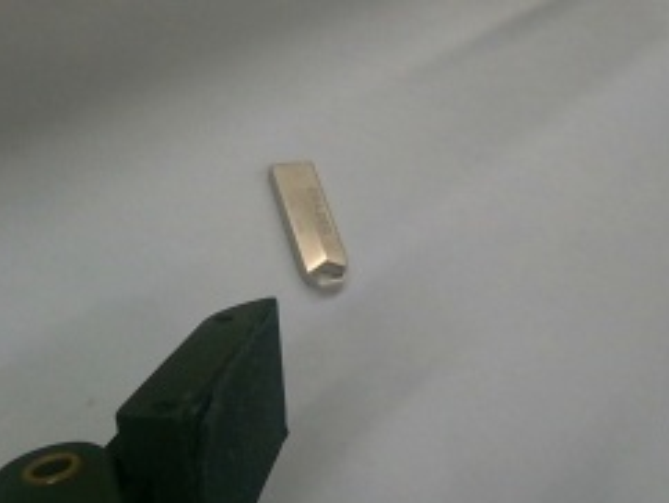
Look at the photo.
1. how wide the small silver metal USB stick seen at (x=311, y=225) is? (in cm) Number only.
1.3
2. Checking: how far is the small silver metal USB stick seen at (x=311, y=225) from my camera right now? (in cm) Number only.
16.4
